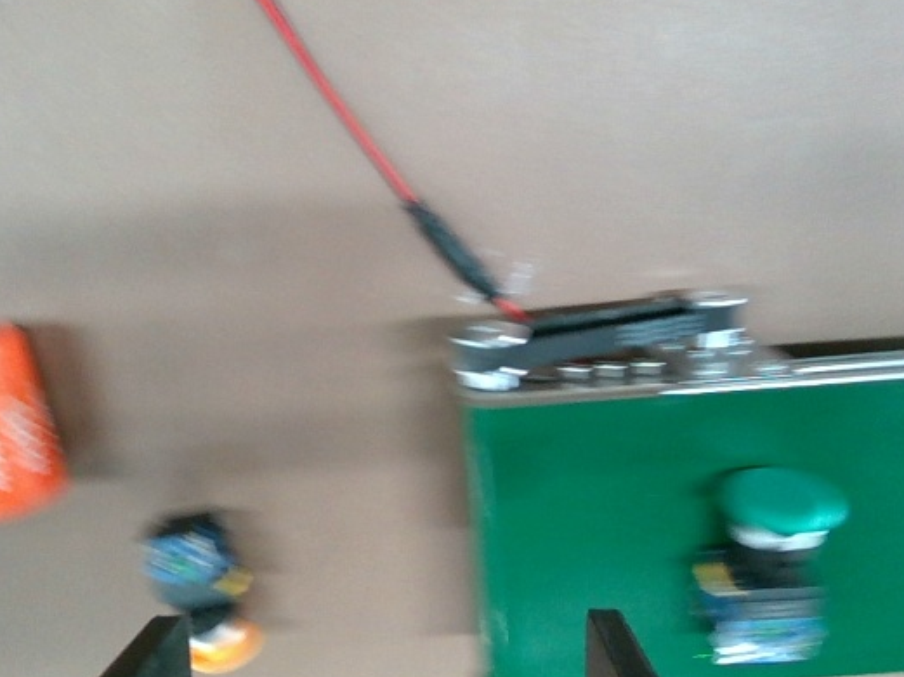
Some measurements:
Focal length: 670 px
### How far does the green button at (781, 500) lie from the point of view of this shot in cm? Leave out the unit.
26.9

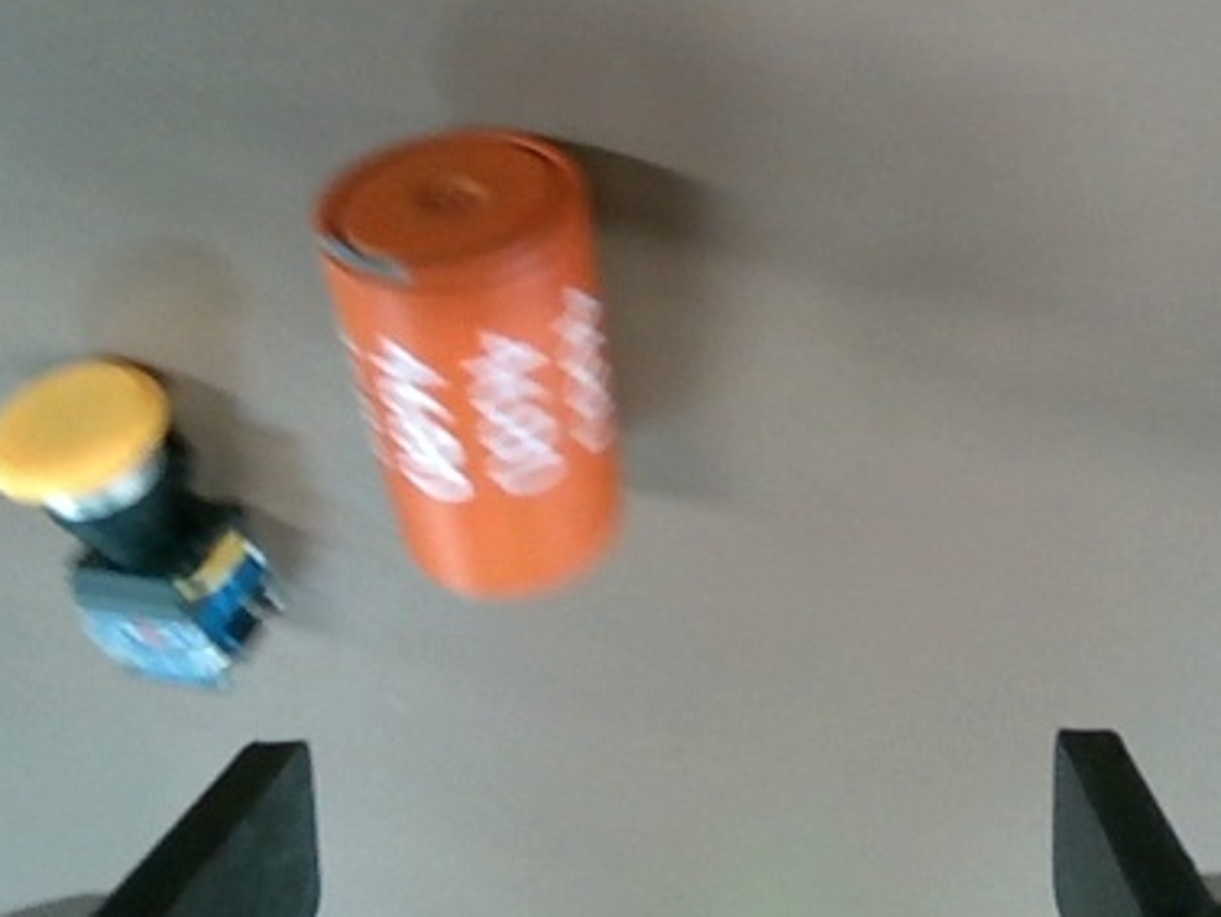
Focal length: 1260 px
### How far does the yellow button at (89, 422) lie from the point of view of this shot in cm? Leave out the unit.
28.1

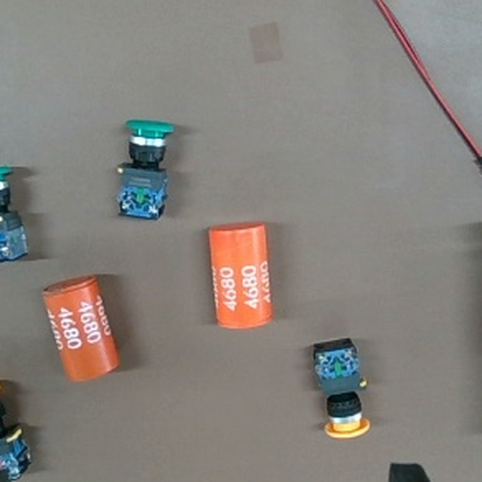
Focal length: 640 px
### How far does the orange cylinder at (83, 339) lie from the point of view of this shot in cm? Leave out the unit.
52.2

